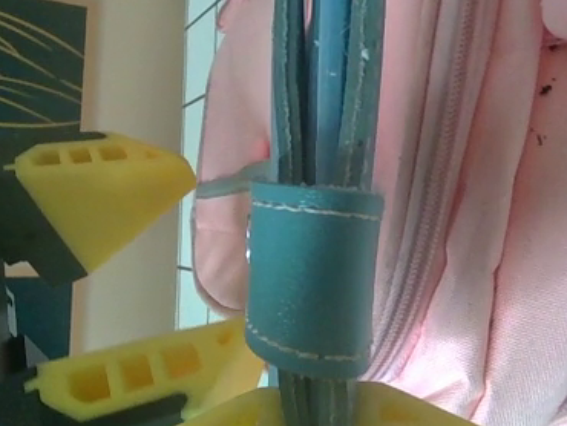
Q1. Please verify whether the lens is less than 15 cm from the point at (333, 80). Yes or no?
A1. yes

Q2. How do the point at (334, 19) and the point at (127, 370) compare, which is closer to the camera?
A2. the point at (334, 19)

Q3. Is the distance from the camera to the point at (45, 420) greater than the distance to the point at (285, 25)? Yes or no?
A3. yes

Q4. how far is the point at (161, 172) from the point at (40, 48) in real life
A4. 62.3 cm

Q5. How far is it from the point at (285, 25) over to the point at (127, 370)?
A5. 11.3 cm

